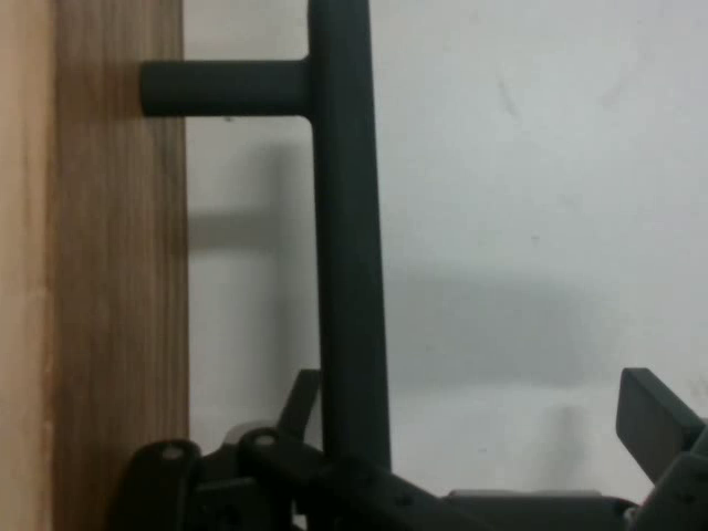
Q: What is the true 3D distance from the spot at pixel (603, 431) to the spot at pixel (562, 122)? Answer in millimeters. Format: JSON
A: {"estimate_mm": 109}
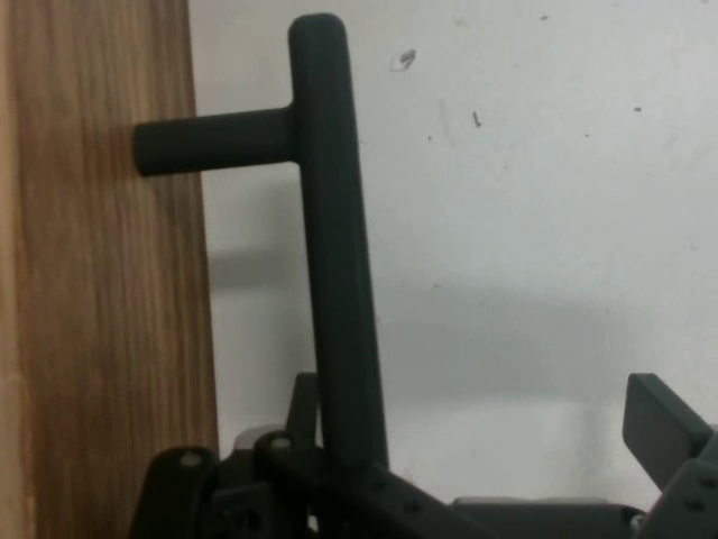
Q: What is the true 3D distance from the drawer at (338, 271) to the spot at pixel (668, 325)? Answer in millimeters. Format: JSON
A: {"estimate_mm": 144}
